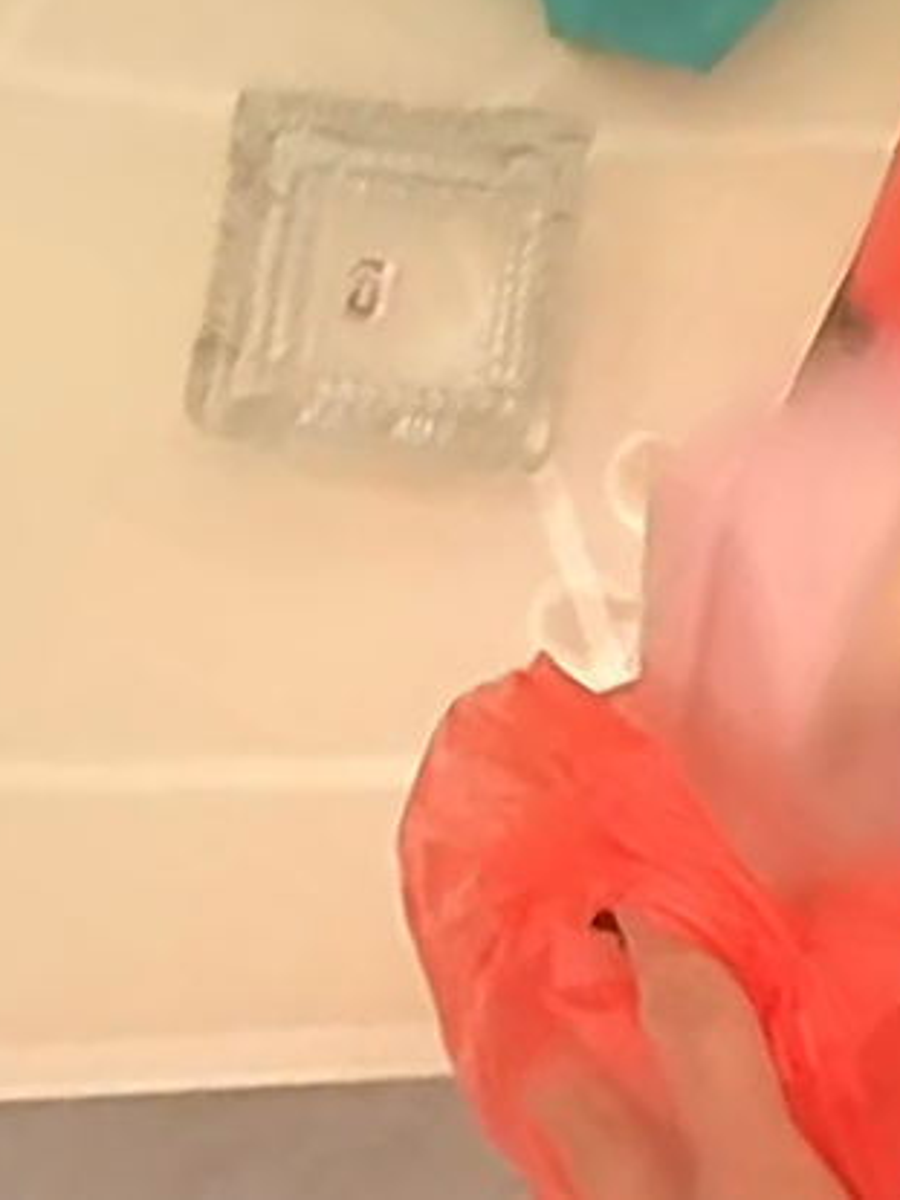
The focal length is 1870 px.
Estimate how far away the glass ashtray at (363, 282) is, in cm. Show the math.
Edges: (400, 104), (353, 460)
True span: about 15.2 cm
Apparent span = sqrt((400 - 353)^2 + (460 - 104)^2) = 359 px
Distance from the camera = focal length * true span / apparent span = 1870 * 15.2 / 359 = 79.2 cm
